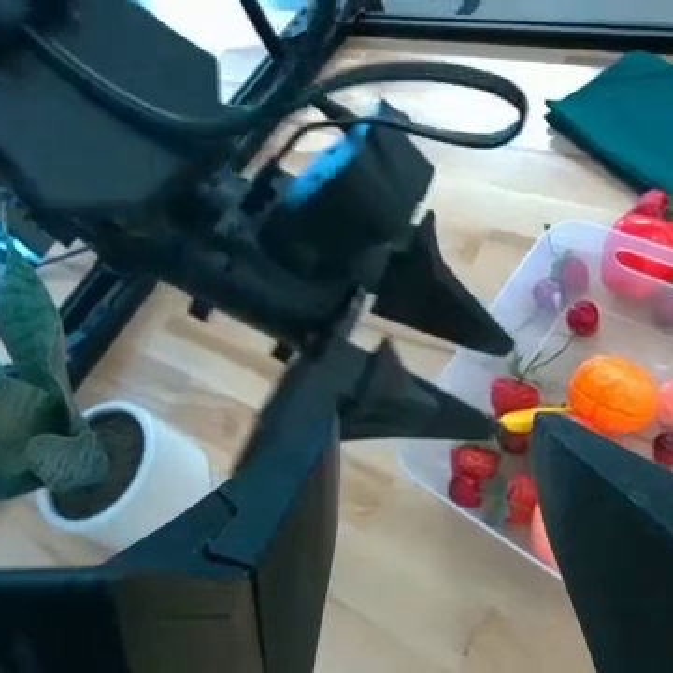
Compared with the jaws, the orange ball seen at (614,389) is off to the right.
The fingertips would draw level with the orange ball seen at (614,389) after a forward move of 0.230m.
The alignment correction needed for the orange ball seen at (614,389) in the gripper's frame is 0.118m to the right and 0.100m down.
